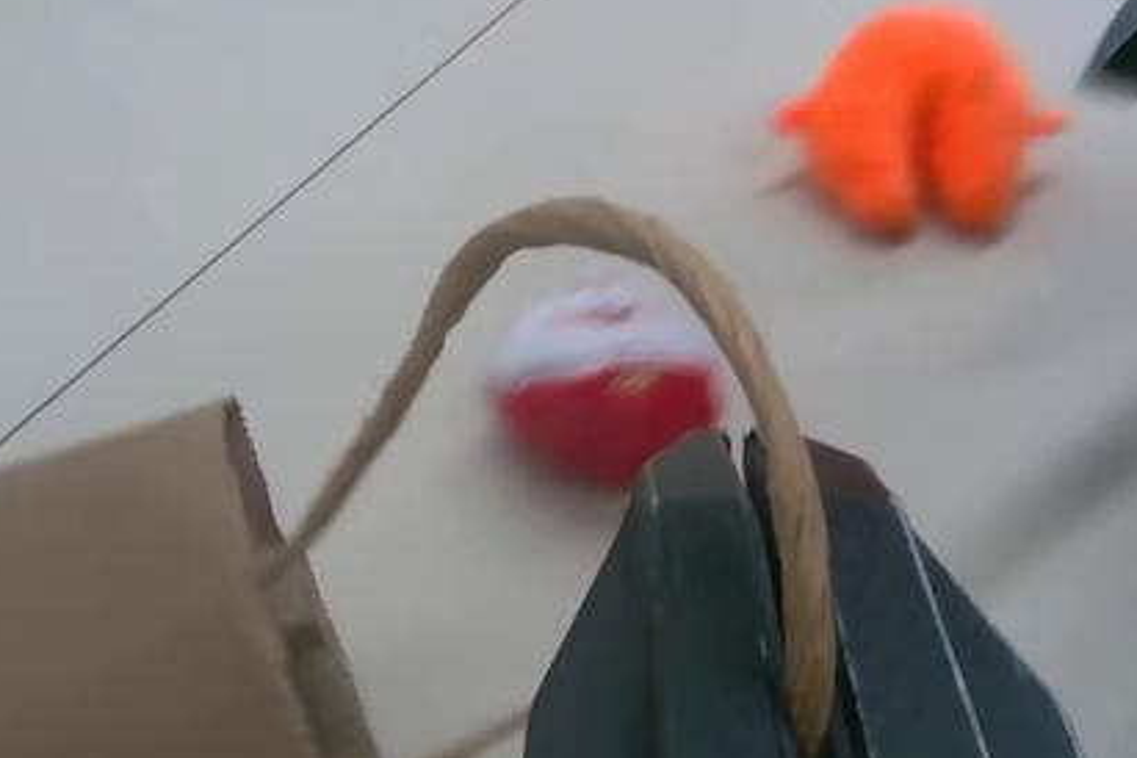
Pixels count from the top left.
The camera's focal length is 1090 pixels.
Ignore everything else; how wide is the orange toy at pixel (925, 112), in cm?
9.1 centimeters.
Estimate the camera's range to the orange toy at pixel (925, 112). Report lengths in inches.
15.9 inches.
